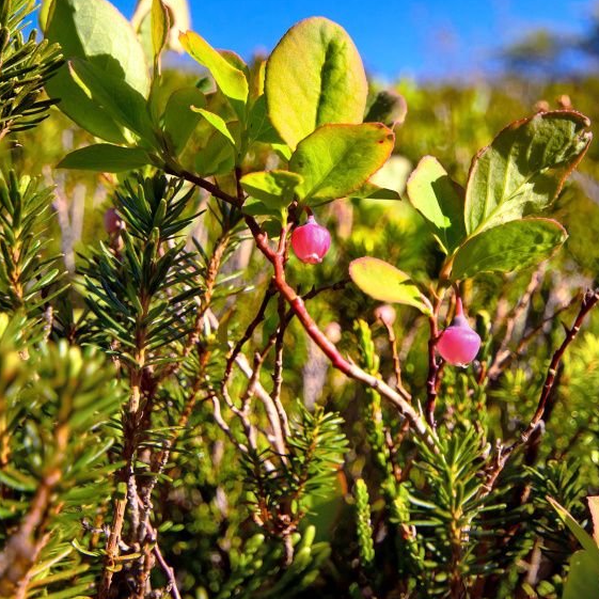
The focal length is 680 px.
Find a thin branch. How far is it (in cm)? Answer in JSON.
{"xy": [554, 368], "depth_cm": 14.2}
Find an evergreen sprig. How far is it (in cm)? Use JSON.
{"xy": [4, 63], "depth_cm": 13.2}
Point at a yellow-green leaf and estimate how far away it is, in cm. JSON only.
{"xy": [314, 80], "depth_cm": 13.5}
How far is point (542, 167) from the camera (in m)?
0.14
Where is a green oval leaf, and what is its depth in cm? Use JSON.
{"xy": [97, 49], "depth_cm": 14.1}
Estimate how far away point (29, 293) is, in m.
0.13
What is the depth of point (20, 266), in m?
0.13
